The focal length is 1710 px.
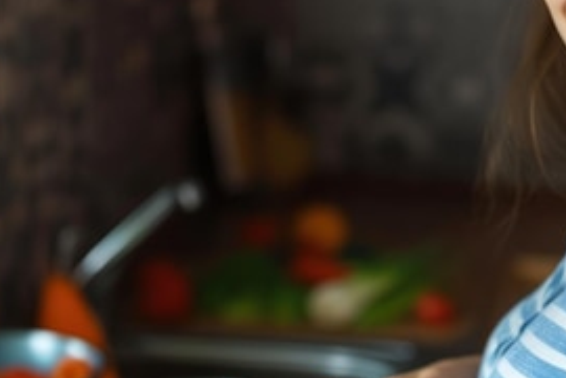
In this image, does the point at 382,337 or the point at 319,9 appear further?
the point at 319,9

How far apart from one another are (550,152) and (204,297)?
1.23 meters

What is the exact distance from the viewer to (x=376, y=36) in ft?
11.7

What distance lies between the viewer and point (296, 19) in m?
3.60

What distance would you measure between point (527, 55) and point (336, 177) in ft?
6.74

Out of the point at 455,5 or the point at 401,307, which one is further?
the point at 455,5

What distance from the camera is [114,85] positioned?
2.96m

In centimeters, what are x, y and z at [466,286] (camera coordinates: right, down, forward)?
(30, 16, 282)

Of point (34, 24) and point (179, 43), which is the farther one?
point (179, 43)

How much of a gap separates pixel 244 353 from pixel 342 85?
1193mm

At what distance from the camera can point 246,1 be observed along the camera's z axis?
3.61 meters

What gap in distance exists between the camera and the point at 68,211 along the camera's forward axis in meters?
2.72

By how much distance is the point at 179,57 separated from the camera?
341cm

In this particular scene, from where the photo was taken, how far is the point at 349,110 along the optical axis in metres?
3.63

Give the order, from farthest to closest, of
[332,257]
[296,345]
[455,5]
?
[455,5] → [332,257] → [296,345]

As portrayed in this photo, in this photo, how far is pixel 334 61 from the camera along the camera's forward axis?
3.60 m

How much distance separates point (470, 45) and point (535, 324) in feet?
7.30

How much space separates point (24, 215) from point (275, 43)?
1.18 m

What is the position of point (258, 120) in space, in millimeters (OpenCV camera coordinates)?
(-48, -136, 3436)

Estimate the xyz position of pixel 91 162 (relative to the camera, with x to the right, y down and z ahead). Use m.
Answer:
(-0.31, -0.04, 2.83)

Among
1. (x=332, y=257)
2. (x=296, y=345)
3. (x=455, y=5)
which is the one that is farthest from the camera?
(x=455, y=5)

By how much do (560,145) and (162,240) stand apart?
1.53 meters

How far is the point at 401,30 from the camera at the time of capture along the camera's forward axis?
357 centimetres
